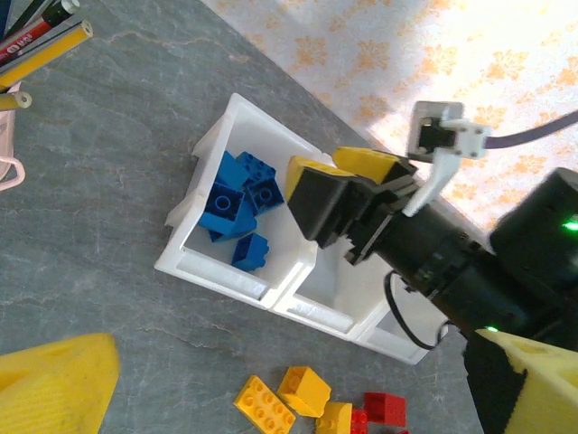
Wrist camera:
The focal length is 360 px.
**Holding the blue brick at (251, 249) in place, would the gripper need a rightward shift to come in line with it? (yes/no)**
no

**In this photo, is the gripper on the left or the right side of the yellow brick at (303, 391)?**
left

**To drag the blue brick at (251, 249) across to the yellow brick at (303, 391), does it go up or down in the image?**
down

